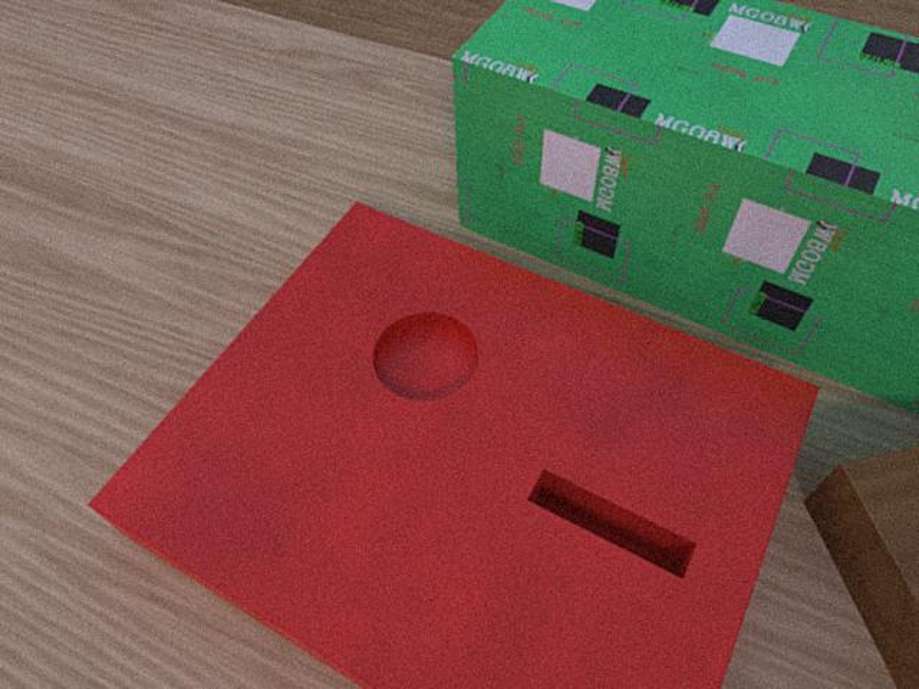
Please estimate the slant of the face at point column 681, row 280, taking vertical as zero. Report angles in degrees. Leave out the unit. 0
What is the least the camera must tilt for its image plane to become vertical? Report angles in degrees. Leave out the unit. 56
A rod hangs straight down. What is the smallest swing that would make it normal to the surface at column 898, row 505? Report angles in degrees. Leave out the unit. 0
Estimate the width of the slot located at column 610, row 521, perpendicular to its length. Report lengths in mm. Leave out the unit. 12
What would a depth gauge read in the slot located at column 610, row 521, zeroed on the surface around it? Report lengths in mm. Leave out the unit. 24
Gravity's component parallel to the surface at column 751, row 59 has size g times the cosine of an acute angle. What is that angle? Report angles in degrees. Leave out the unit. 90
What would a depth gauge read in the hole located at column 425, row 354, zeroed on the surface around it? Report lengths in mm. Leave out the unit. 9
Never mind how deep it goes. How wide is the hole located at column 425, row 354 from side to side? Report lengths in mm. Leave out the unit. 39
